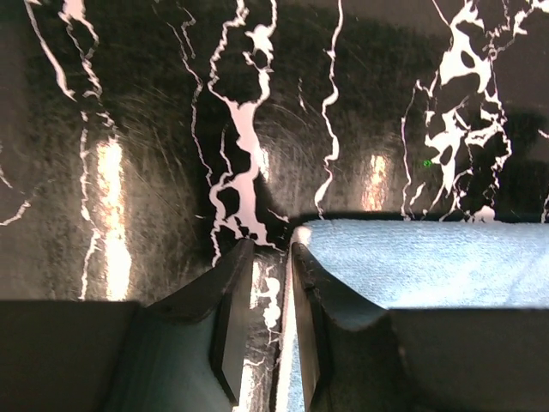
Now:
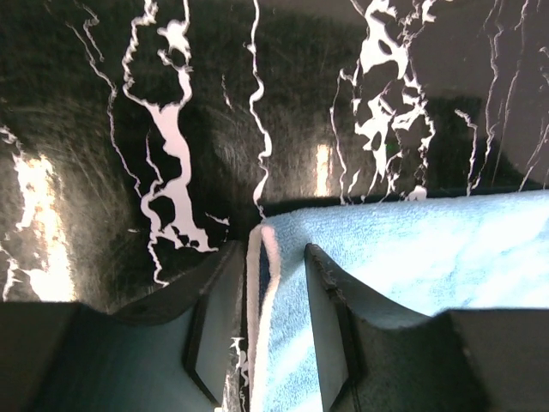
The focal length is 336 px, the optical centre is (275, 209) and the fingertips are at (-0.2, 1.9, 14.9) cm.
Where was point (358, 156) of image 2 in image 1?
[426, 169]
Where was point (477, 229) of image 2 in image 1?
[537, 260]
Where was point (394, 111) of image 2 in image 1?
[469, 125]
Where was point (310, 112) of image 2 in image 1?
[381, 120]
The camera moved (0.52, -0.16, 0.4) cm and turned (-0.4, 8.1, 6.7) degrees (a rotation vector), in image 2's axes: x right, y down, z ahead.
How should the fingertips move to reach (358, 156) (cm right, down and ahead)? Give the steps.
Same point in image 1: (426, 169)
Lens distortion: small
Corrected for the turn = (426, 169) rotated by (0.4, -8.1, -6.7) degrees = (367, 155)
Shift in x = 367 - 358 = 9 px, too small to triangulate
Estimated depth ~ 16.5 cm
Right of the camera = (x - centre x) * depth / focal length = (358 - 275) * 16.5 / 336 = 4.1 cm
Down from the camera = (y - centre y) * depth / focal length = (156 - 209) * 16.5 / 336 = -2.6 cm
From the fingertips = (right, down, depth) - fingertips = (4.1, -2.6, 16.5) - (-0.2, 1.9, 14.9) = (4.3, -4.5, 1.6) cm
Between the fingers? no
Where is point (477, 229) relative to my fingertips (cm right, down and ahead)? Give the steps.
Same point in image 1: (537, 260)
Lens distortion: small
Corrected for the turn = (537, 260) rotated by (0.4, -8.1, -6.7) degrees = (471, 228)
Shift in x = 471 - 477 = -6 px, too small to triangulate
Estimated depth ~ 20.1 cm
Right of the camera = (x - centre x) * depth / focal length = (477 - 275) * 20.1 / 336 = 12.1 cm
Down from the camera = (y - centre y) * depth / focal length = (229 - 209) * 20.1 / 336 = 1.2 cm
From the fingertips = (right, down, depth) - fingertips = (12.1, 1.2, 20.1) - (-0.2, 1.9, 14.9) = (12.3, -0.7, 5.2) cm
Between the fingers? no
